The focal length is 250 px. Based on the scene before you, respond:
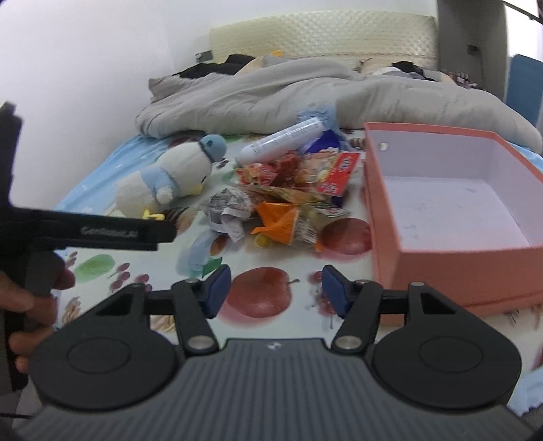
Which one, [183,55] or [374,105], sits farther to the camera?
[183,55]

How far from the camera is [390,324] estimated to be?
0.216 metres

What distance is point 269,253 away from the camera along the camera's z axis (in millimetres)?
365

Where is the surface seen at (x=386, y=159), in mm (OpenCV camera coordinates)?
(224, -100, 465)

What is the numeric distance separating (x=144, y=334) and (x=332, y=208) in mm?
401

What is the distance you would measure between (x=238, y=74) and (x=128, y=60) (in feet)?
3.346

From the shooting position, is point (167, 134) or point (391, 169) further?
point (167, 134)

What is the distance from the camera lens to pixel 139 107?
5.231ft

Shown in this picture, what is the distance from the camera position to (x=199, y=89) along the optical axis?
1.056 meters

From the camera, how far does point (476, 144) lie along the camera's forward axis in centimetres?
38.3

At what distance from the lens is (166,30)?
172.6 cm

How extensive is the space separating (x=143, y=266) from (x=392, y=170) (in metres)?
0.502

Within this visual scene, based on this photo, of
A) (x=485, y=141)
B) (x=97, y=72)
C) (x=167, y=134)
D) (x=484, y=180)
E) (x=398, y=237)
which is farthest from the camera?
(x=97, y=72)

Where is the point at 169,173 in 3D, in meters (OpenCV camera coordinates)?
(-0.206, -0.070, 0.458)

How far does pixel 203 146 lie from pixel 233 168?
10.1 centimetres

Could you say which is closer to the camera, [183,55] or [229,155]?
[229,155]

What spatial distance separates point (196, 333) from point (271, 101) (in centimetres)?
77.1

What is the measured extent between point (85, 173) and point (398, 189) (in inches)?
61.40

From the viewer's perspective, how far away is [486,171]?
0.404 metres

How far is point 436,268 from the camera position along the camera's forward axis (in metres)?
0.175

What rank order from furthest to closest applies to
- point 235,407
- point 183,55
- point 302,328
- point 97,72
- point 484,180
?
point 183,55
point 97,72
point 484,180
point 302,328
point 235,407

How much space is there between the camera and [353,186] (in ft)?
1.555

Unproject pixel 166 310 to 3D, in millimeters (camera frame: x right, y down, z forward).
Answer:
(-41, 38, 83)
